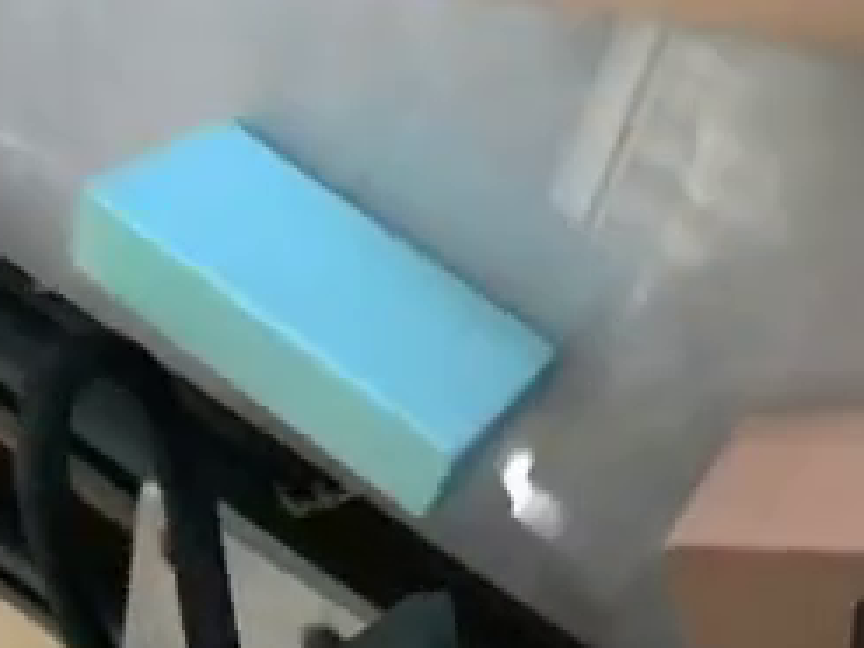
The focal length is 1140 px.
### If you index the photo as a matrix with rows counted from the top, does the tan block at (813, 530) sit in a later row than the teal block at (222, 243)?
Yes

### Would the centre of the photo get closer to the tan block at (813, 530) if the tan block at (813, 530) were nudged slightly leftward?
Yes

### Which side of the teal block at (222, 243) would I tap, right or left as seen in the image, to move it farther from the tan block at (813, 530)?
Right

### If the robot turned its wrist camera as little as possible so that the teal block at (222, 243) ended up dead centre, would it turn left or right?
Left

